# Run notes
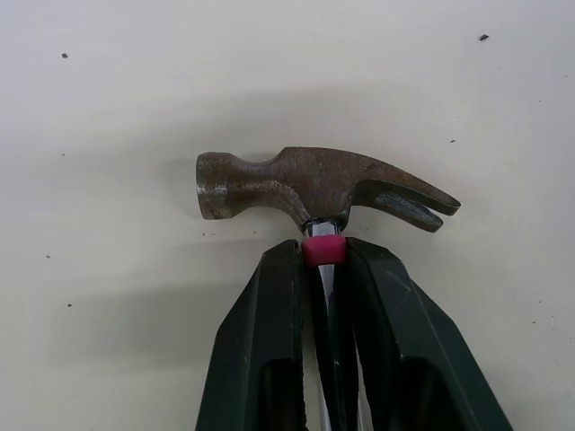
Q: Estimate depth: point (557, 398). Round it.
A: about 9 centimeters
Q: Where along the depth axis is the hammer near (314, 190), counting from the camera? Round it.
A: about 10 centimeters
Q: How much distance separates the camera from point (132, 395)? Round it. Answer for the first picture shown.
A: about 9 centimeters
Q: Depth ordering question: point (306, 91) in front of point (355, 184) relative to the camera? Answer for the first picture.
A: no
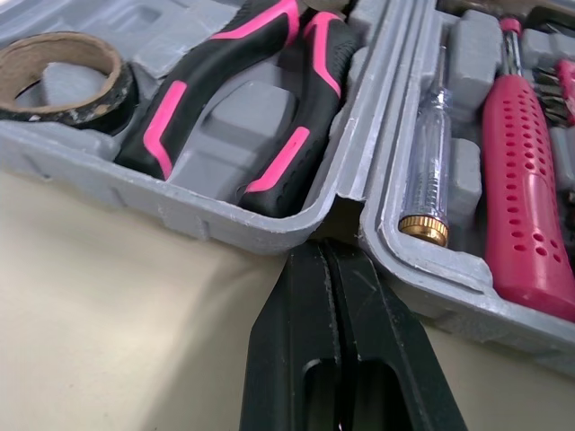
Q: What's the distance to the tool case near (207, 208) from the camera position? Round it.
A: about 8 centimeters
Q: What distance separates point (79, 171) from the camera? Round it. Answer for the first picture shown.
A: about 11 centimeters
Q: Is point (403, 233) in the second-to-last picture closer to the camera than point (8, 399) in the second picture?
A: no
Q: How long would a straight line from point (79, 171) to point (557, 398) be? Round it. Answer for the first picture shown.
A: about 16 centimeters
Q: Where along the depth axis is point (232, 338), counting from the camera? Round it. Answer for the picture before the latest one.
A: about 7 centimeters
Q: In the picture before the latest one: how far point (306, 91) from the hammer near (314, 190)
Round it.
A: about 5 centimeters
